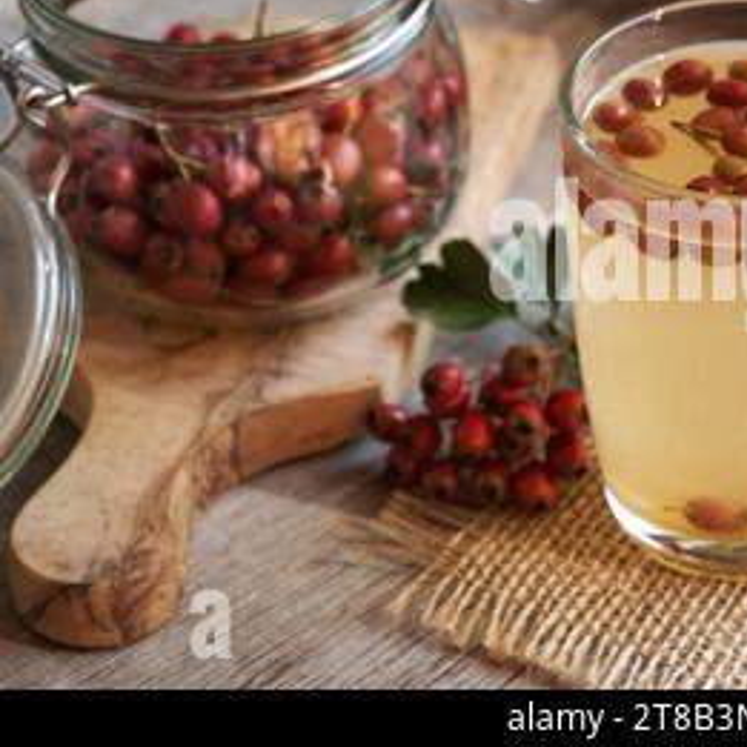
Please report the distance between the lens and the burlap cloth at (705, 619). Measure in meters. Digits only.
0.714
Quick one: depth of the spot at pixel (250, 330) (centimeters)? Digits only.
78.5
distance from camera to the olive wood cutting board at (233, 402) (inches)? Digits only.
29.7
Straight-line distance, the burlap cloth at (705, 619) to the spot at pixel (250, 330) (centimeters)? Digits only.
14.5
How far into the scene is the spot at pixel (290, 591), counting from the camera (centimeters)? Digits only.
72.7
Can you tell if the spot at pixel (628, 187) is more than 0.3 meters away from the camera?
Yes.
